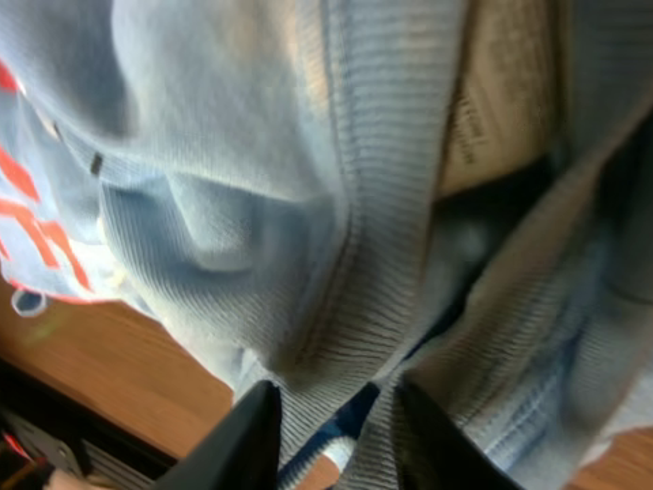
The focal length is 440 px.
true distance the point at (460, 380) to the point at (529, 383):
17 mm
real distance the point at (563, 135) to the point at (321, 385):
66 mm
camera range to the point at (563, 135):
71 mm
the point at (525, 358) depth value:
94 mm
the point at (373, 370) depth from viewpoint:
91 mm
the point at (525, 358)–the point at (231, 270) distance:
65 mm
